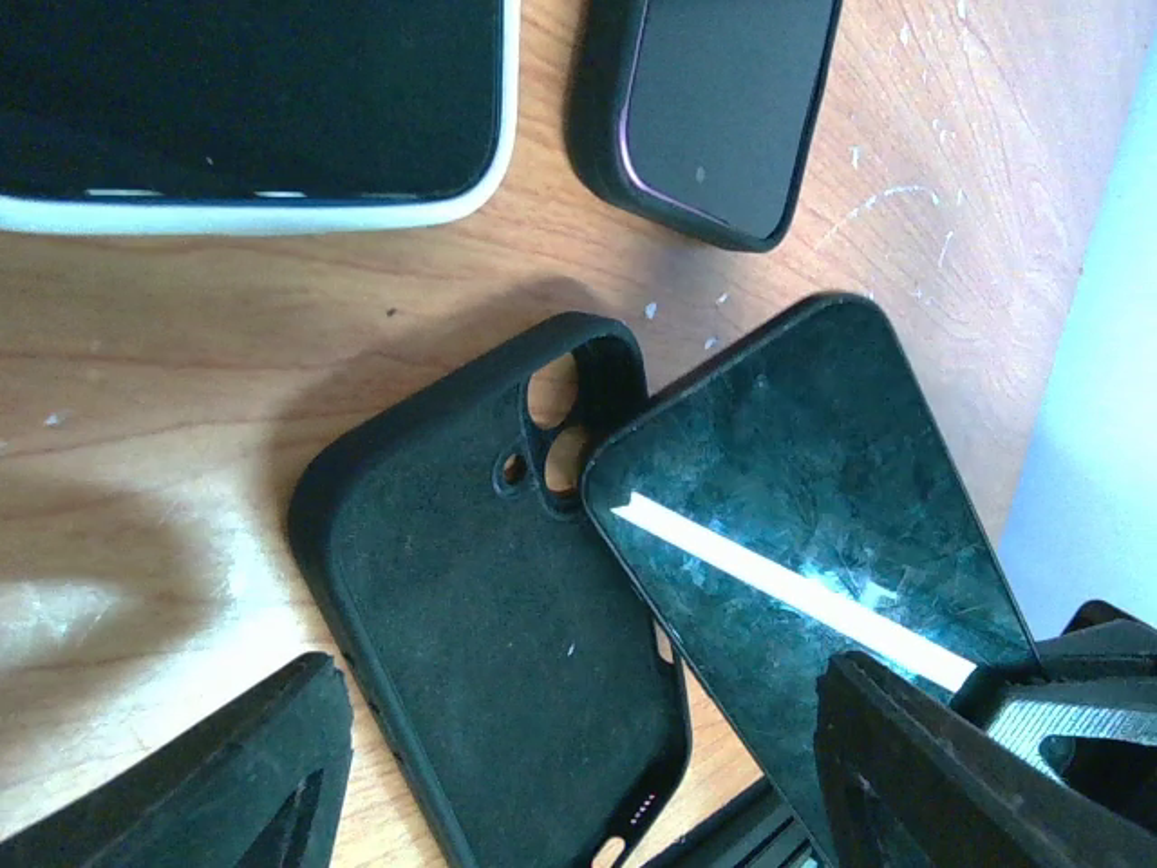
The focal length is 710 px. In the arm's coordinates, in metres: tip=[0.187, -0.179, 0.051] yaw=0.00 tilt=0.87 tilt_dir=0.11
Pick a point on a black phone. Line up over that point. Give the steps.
Black phone: pixel (696, 94)
Where the gripper would land: (401, 590)
Error right in the image ≈ 0.070 m
Error up in the image ≈ 0.081 m
Image right, in the arm's axes = (cos(yaw), sin(yaw)) = (cos(0.00), sin(0.00)) = (1.000, 0.000)
Image up, in the arm's axes = (-sin(yaw), cos(yaw)) = (0.000, 1.000)
Move = error right × image right + error up × image up = 0.070 × (1.000, 0.000) + 0.081 × (0.000, 1.000) = (0.070, 0.081) m
New position = tip + move = (0.187, -0.179) + (0.070, 0.081) = (0.257, -0.098) m
Length of the move = √(0.070² + 0.081²) = 0.107 m
Lined up already (within 0.02 m)? 0.107 ≥ 0.02, so no
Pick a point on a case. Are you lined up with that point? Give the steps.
Case: pixel (492, 628)
Where the gripper would land: (401, 590)
Error right in the image ≈ 0.020 m
Error up in the image ≈ -0.018 m
Image right, in the arm's axes = (cos(yaw), sin(yaw)) = (cos(0.00), sin(0.00)) = (1.000, 0.000)
Image up, in the arm's axes = (-sin(yaw), cos(yaw)) = (0.000, 1.000)
Move = error right × image right + error up × image up = 0.020 × (1.000, 0.000) + (-0.018) × (0.000, 1.000) = (0.020, -0.018) m
New position = tip + move = (0.187, -0.179) + (0.020, -0.018) = (0.207, -0.197) m
Length of the move = √(0.020² + (-0.018)²) = 0.027 m
Lined up (within 0.02 m)? 0.027 ≥ 0.02, so no
